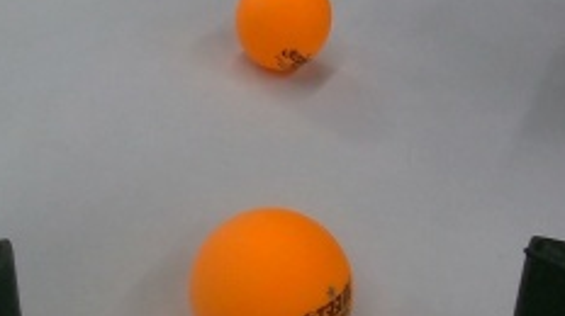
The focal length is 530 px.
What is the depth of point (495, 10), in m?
0.289
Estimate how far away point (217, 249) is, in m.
0.120
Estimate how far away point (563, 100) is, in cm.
23.6
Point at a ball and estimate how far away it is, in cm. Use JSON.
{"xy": [269, 288], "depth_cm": 11.2}
